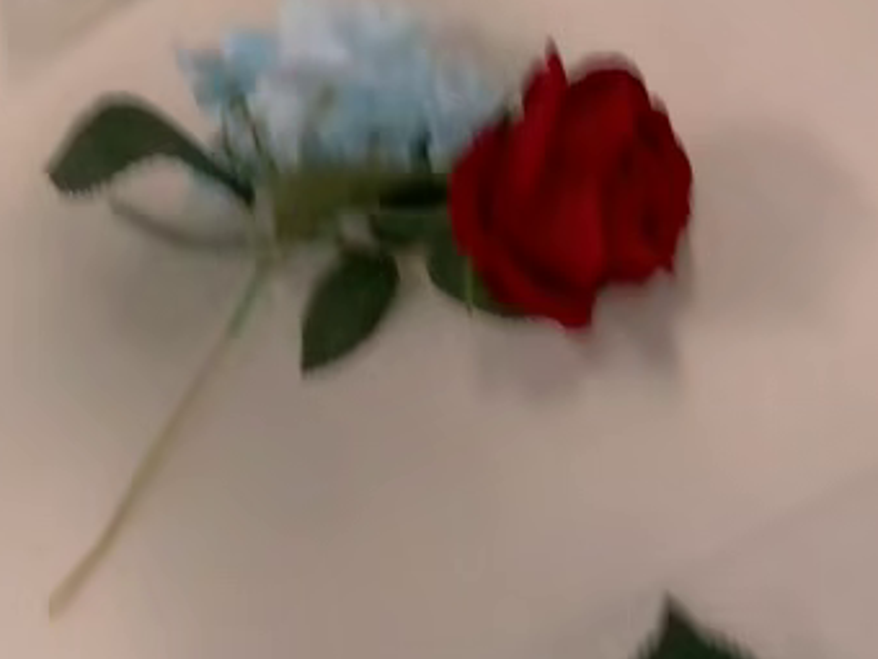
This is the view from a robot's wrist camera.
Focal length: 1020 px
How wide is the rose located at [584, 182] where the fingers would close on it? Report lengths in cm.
6.8

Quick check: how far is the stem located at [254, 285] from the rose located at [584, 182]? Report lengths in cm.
18.8

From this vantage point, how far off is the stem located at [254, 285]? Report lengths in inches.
17.7

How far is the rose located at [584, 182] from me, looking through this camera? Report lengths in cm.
30.1

